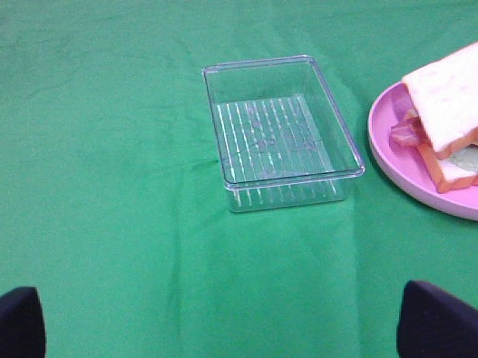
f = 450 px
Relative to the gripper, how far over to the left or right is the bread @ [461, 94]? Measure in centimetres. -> 24.6cm right
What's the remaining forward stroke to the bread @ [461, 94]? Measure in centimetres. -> 35.5cm
